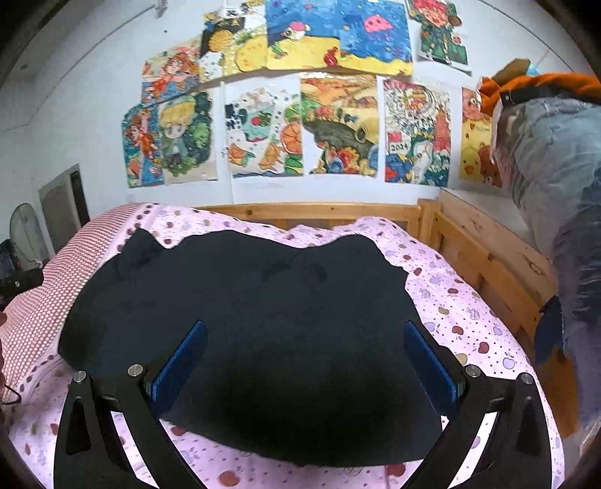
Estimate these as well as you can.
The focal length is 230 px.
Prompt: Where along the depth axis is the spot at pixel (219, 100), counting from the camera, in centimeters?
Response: Maybe 64.6 cm.

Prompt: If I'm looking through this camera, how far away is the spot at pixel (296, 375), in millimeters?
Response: Roughly 175 mm.

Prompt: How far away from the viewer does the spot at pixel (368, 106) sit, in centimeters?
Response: Depth: 62.1 cm.

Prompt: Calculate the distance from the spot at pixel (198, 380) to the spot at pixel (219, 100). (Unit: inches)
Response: Straight line: 32.8 in.

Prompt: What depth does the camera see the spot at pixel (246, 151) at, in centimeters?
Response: 73.1 cm or so.

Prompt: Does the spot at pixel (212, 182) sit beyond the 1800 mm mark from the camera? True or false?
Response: False

